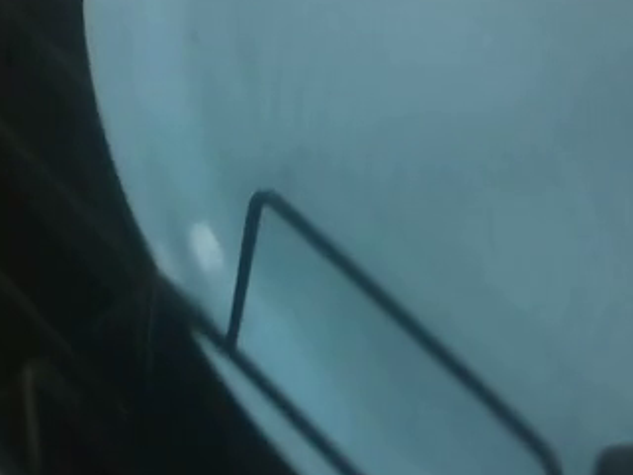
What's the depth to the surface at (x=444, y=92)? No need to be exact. 22 centimetres
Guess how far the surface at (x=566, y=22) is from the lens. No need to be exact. 19 centimetres
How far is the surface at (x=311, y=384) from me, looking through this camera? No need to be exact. 30 centimetres
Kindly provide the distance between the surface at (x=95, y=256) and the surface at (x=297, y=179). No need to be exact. 11 centimetres
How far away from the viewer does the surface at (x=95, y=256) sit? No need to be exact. 35 centimetres
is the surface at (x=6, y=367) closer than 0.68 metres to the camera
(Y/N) Y
